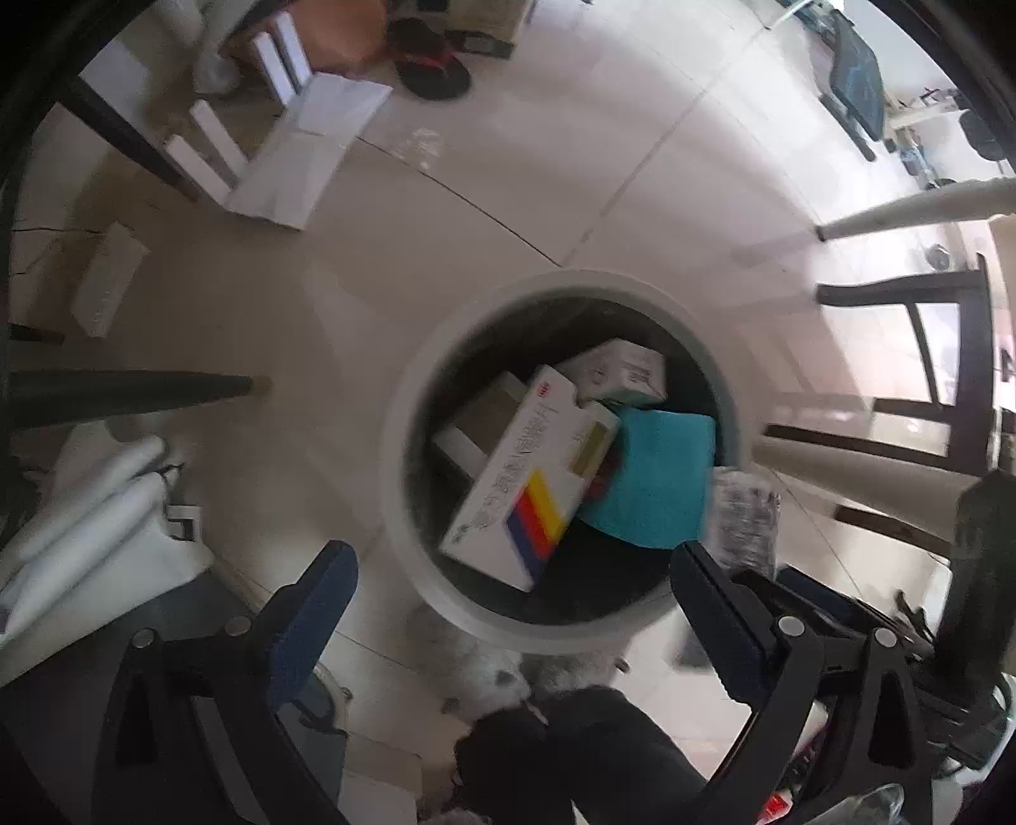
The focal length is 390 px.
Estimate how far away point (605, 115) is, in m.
0.478
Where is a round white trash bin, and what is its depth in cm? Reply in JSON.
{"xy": [545, 319], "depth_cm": 28.4}
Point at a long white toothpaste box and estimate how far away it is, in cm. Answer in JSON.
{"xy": [527, 494], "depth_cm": 27.6}
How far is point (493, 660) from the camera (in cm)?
48.3
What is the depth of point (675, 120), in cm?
50.2
